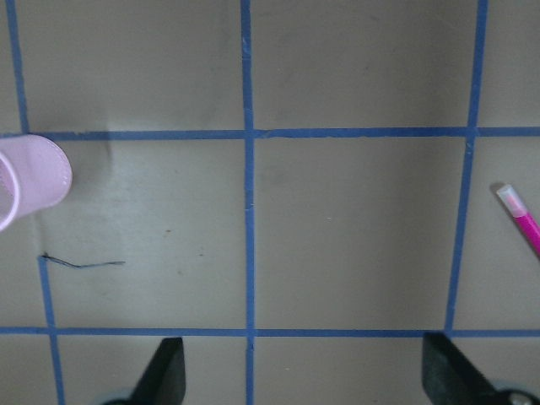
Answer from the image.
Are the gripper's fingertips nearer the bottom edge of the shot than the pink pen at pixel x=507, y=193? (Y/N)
Y.
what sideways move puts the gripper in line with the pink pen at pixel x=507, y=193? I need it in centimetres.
24.6 centimetres right, approximately.
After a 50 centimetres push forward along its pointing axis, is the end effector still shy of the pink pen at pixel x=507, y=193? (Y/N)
N
